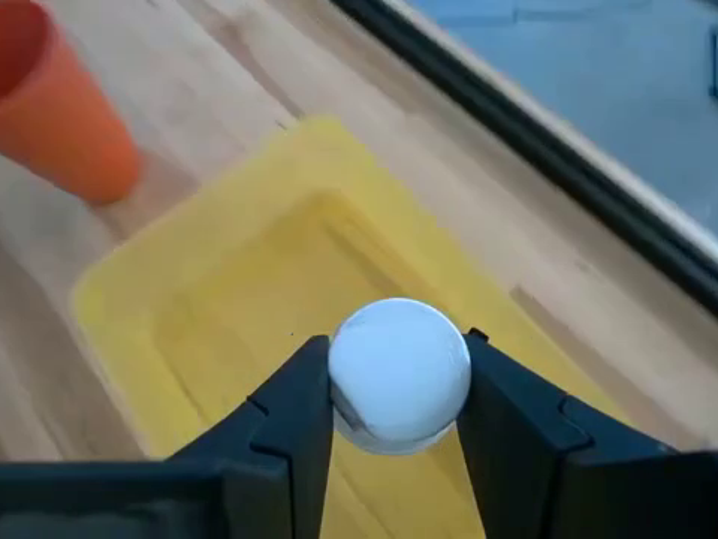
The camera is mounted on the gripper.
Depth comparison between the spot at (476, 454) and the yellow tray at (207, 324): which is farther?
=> The yellow tray at (207, 324).
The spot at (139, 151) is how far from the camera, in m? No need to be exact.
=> Around 0.38 m.
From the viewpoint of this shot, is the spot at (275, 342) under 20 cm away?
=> No.
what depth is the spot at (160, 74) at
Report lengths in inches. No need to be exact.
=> Around 16 in.
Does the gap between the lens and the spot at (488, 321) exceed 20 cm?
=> Yes.
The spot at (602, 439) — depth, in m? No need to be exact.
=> Around 0.06 m.
